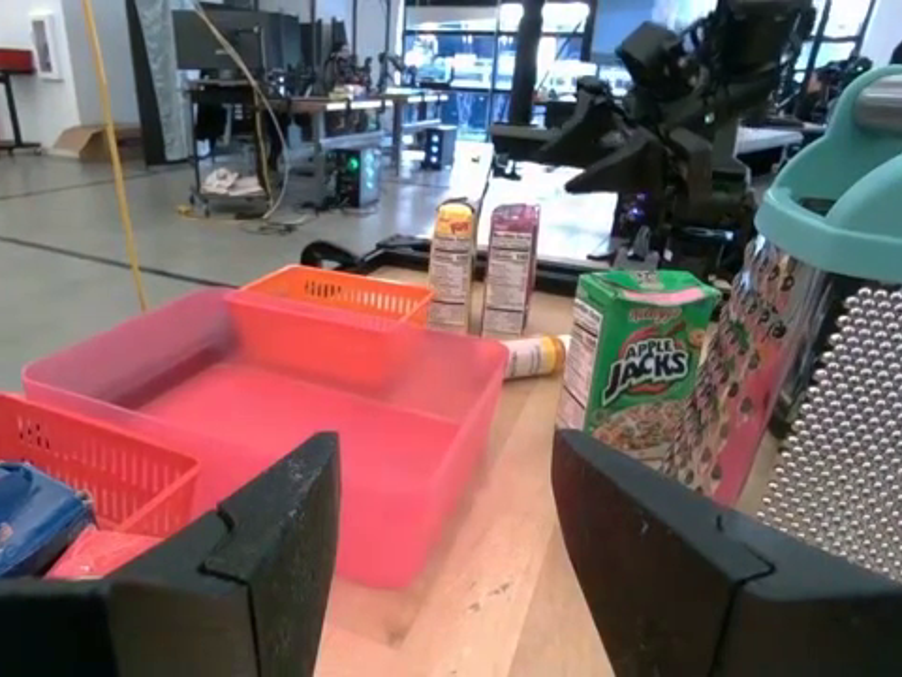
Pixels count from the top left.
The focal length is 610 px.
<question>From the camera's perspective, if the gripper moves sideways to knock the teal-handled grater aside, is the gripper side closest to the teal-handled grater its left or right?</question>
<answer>right</answer>
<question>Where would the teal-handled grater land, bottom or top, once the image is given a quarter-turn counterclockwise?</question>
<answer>top</answer>
